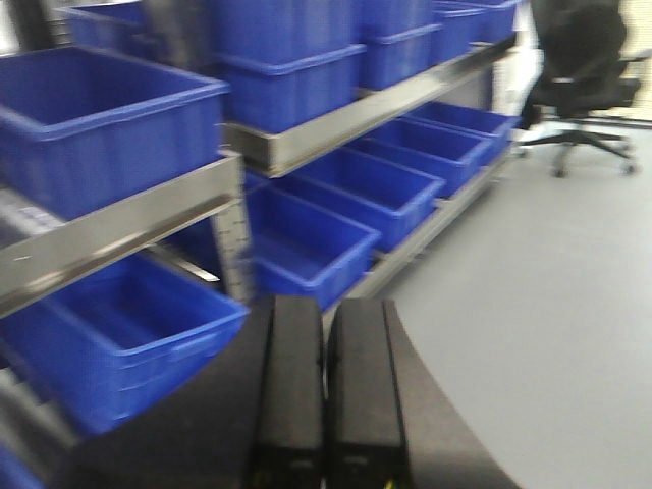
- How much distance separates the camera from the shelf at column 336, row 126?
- 4.4 ft.
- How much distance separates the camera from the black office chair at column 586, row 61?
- 9.5 ft.
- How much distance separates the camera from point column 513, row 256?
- 6.5 ft.
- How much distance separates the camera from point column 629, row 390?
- 4.4 ft.
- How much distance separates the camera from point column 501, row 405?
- 4.3 ft.
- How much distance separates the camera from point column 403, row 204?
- 6.7 ft.
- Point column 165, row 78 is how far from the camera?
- 3.4 ft.
